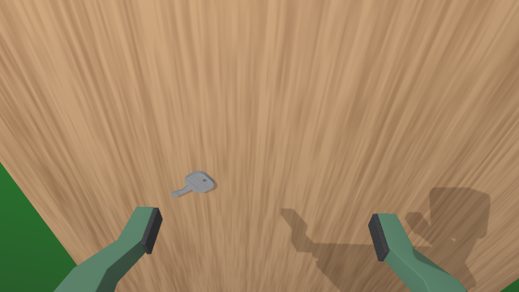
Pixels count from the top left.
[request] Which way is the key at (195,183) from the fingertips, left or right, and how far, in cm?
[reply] Left 6.3 cm
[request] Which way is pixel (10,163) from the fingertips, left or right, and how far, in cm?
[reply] Left 22.9 cm
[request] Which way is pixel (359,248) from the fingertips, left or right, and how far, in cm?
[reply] Right 10.9 cm
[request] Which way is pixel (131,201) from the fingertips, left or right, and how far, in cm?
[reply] Left 13.3 cm
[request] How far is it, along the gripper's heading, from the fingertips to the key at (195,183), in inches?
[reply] 3.5 in
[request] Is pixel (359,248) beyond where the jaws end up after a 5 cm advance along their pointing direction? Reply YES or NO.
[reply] YES
